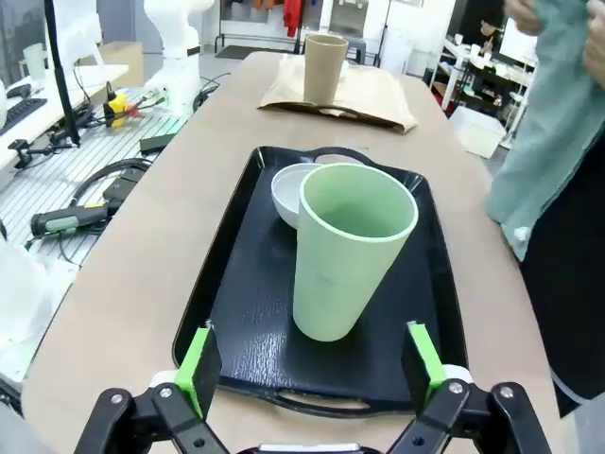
How wide is the green cup where the fingers would close on it, in cm?
7.4 cm
